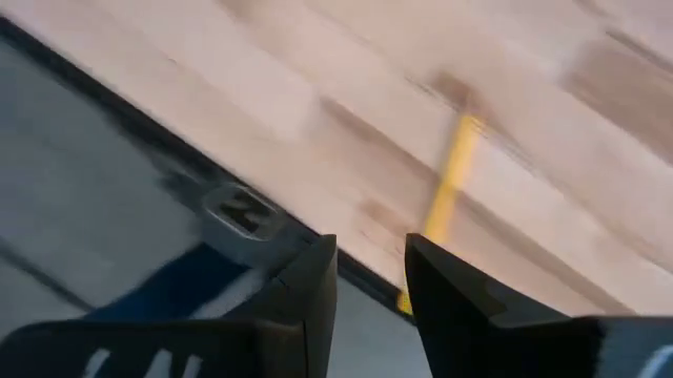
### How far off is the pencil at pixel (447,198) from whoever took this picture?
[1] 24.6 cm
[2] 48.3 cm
1

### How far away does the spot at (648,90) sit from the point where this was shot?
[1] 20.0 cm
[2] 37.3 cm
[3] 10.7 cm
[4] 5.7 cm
1

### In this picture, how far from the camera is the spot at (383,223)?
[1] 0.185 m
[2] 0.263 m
2

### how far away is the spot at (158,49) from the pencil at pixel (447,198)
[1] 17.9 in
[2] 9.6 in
2

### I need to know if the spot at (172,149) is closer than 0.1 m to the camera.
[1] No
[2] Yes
1

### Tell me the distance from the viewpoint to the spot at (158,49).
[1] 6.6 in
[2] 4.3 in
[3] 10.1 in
3

